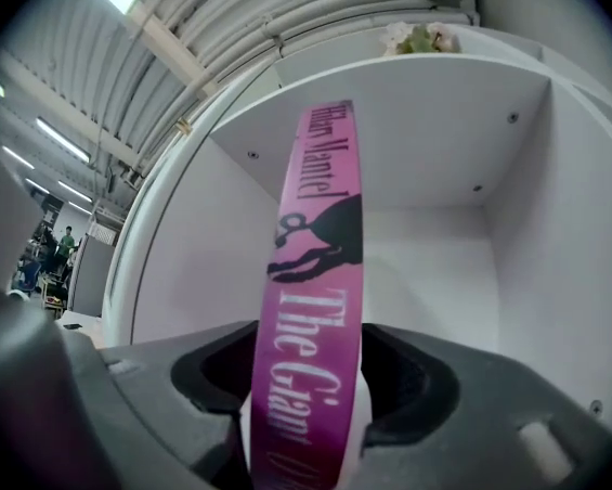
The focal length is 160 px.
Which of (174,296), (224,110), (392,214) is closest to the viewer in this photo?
(174,296)

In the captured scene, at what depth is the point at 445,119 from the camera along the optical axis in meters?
0.111

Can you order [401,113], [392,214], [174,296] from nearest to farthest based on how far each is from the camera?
[401,113] < [174,296] < [392,214]

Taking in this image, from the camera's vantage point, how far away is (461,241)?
0.208 m

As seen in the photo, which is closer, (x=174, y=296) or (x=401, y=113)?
(x=401, y=113)

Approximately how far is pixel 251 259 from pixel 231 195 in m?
0.101

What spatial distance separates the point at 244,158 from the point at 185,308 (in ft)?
0.684

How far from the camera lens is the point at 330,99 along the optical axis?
0.410ft

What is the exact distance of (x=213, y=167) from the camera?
188 mm

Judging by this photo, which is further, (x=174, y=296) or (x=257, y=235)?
(x=257, y=235)

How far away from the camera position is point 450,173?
17.3 centimetres

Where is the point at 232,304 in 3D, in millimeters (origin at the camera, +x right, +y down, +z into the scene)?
(-103, 83, 213)

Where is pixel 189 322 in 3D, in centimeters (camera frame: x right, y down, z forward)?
(-13.3, 8.9, 15.6)

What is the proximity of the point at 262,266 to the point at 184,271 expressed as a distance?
130 mm

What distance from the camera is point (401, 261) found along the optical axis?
0.810 ft

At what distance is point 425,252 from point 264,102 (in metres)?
0.306

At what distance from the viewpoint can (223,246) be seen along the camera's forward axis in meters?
0.205

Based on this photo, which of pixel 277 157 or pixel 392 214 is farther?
pixel 392 214

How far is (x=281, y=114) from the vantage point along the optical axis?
0.483ft

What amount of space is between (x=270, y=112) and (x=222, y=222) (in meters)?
0.147

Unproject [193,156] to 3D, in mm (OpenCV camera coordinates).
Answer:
(-137, -105, 161)

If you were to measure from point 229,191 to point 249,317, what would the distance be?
7.52 inches

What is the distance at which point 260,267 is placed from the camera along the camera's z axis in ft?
0.879
